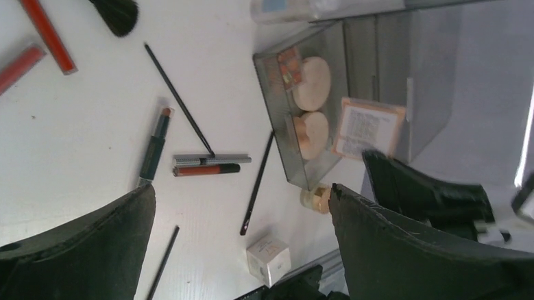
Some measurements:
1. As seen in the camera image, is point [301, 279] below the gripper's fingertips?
yes
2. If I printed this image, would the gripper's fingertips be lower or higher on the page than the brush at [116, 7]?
lower
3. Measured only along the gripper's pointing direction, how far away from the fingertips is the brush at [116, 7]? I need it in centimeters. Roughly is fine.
20
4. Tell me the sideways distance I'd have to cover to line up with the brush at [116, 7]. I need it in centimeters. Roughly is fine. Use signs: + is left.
12
